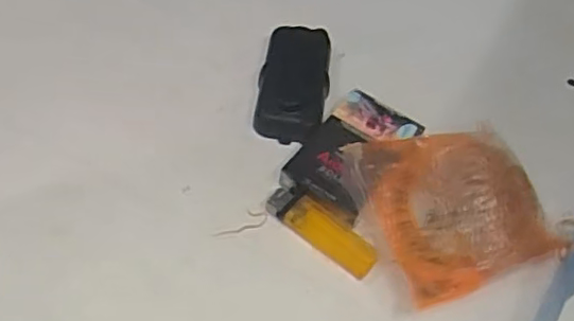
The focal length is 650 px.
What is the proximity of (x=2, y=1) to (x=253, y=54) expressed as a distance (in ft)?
0.74

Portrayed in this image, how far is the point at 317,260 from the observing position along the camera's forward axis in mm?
417

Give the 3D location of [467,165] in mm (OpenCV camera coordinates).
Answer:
(121, 4, 435)

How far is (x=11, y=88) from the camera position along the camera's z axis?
502 mm

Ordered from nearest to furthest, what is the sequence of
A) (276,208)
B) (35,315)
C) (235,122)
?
(35,315), (276,208), (235,122)

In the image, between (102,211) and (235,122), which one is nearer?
(102,211)

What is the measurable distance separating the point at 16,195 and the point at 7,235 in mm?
31

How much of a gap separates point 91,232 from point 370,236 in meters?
0.18

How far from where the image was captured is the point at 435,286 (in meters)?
0.41

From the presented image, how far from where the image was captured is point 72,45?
0.53 m

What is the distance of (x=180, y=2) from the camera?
568 mm

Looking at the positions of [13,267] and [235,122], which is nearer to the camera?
[13,267]

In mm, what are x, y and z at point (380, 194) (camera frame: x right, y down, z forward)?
(62, 23, 430)

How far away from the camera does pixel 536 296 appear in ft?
1.34

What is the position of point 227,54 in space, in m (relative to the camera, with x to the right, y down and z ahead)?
(-0.048, -0.086, 0.527)

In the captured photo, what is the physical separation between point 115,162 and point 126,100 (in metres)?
0.07

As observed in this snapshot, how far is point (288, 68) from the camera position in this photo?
501 millimetres

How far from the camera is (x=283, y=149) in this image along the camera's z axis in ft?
1.55

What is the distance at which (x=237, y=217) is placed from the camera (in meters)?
0.43

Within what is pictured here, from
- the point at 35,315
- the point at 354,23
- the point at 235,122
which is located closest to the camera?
the point at 35,315

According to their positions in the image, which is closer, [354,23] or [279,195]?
[279,195]

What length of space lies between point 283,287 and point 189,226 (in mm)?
77

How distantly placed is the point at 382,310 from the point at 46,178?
24.4 centimetres
